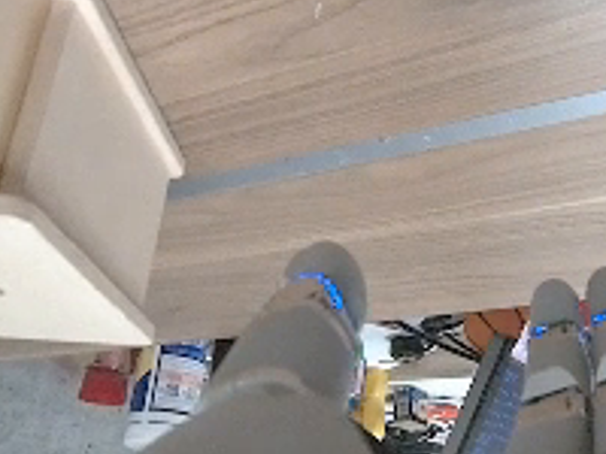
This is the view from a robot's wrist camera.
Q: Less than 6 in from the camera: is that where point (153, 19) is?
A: No
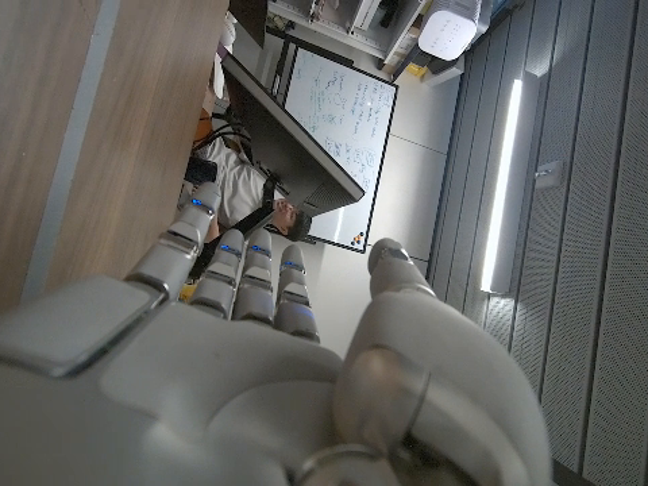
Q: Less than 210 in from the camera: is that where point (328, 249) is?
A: Yes
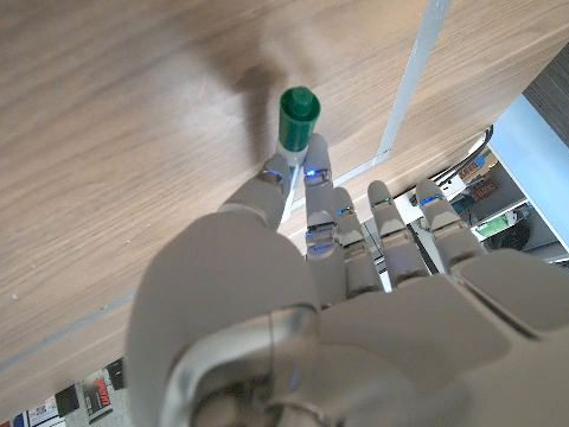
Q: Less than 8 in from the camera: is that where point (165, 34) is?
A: Yes
